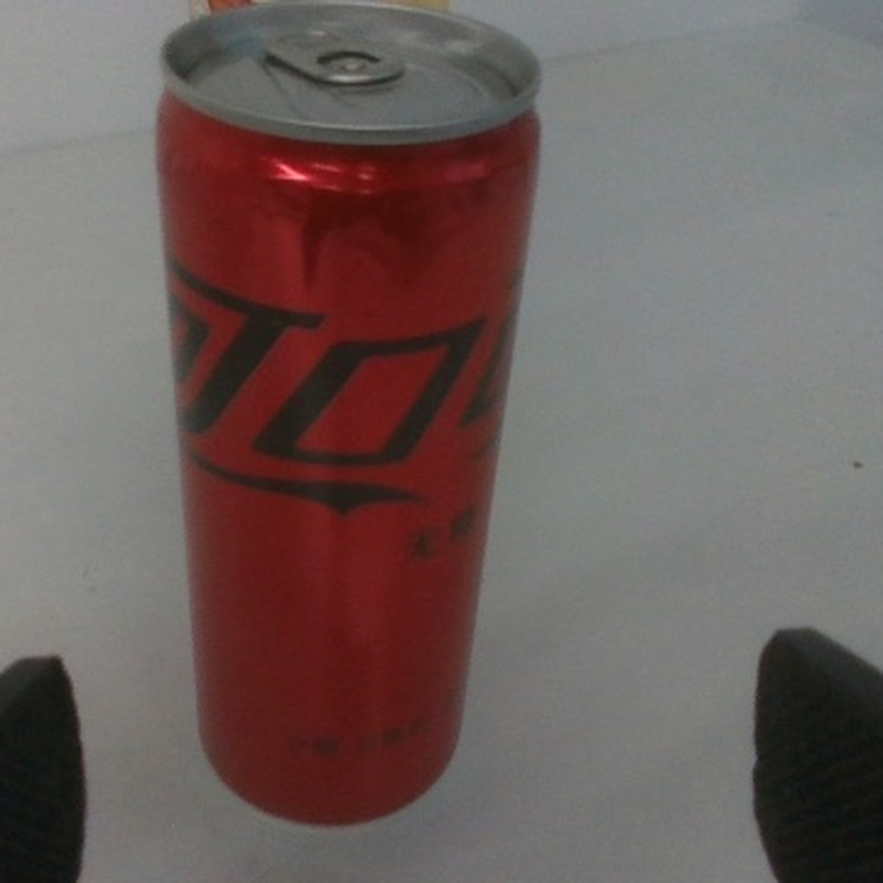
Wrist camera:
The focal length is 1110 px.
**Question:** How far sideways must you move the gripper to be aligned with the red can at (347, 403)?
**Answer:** Roughly 1.0cm to the left.

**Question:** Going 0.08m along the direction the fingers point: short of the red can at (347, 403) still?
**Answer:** No

